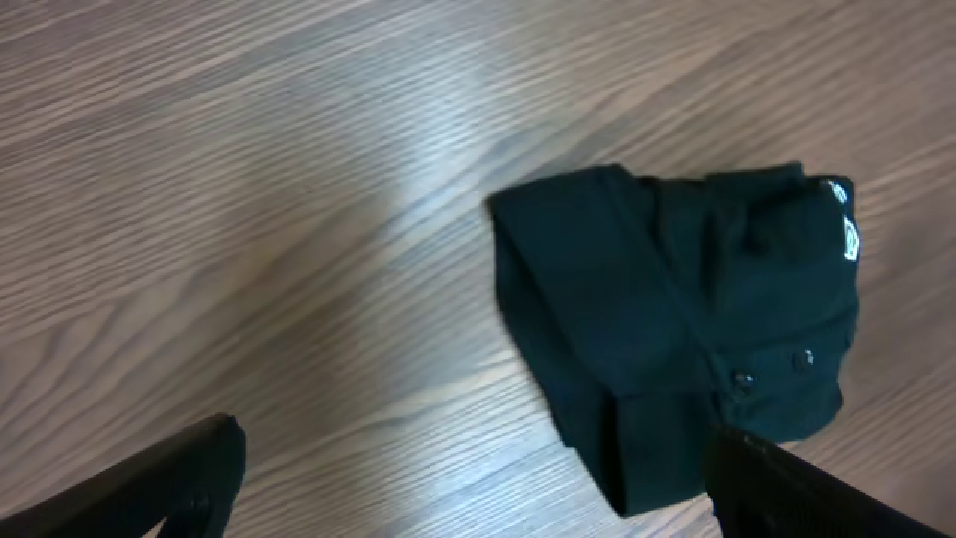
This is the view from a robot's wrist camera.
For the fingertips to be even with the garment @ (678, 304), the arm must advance 144 mm.
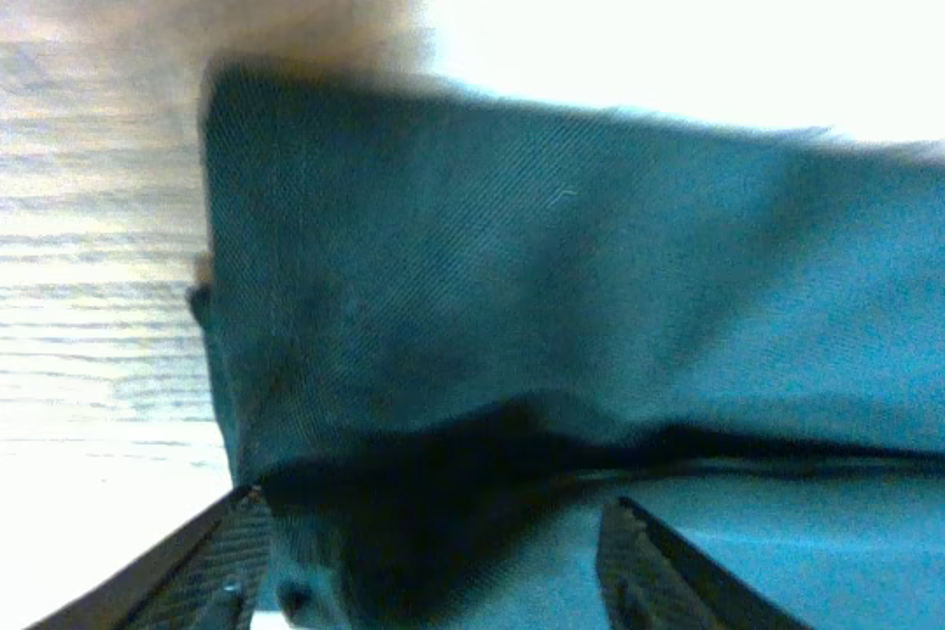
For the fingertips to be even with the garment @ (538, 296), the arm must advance 45 mm.
